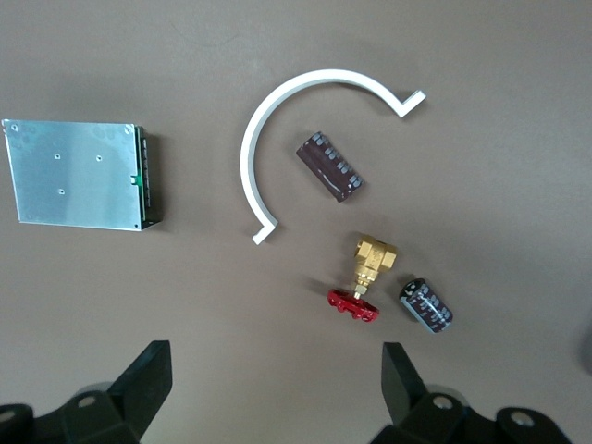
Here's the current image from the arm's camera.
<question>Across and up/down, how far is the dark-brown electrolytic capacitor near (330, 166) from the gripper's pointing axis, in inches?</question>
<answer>Move 1.5 in to the right and 4.0 in up.</answer>
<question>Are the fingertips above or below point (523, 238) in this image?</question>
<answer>In the image, the fingertips are below point (523, 238).</answer>
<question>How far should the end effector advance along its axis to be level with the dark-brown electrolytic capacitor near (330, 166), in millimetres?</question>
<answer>About 161 mm, forward only.</answer>
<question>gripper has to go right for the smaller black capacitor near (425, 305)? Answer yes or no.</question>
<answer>Yes.</answer>
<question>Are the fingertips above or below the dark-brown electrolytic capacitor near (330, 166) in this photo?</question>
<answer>In the photo, the fingertips are below the dark-brown electrolytic capacitor near (330, 166).</answer>
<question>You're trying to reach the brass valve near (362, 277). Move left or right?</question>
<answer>Right.</answer>
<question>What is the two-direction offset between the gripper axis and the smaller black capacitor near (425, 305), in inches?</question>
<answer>In the gripper frame, pointing the fingers straight at the smaller black capacitor near (425, 305) calls for a shift of 5.1 in to the right and 1.1 in down.</answer>
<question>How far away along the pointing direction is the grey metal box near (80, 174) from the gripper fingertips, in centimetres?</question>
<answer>Something like 17.6 cm.</answer>
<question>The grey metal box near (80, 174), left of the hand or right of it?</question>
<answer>Confirmed: left.</answer>
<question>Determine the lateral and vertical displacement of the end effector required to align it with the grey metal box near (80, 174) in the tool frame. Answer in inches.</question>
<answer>To line the gripper up with the grey metal box near (80, 174) in its own frame, it should move 7.6 in to the left and 3.7 in up.</answer>
